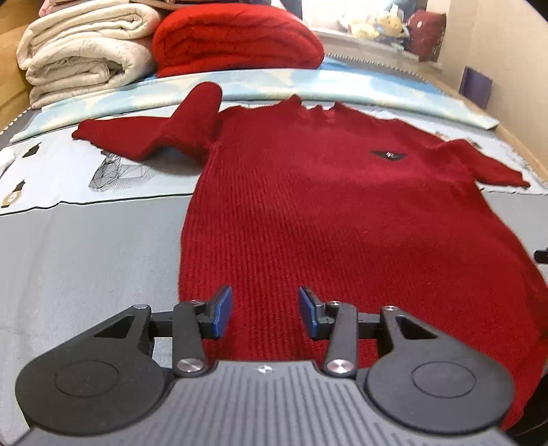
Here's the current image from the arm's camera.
Identify the one closer to the camera: the spot at [457, 225] or the bed at [85, 257]. -> The bed at [85, 257]
Is the dark red ribbed sweater at [308, 205] more in the foreground than the spot at [108, 39]? -> Yes
Can you see whether the spot at [425, 62] or the spot at [349, 115] is farther from the camera? -> The spot at [425, 62]
For this image, determine the depth of the spot at [462, 283]. In cm, please. -> About 22.4 cm
Does the spot at [233, 162] lie farther from the camera than the spot at [356, 77]? -> No
Could you work out the distance between the bed at [85, 257] and the dark red ribbed sweater at [308, 205] (cm)? -> About 26.5 cm
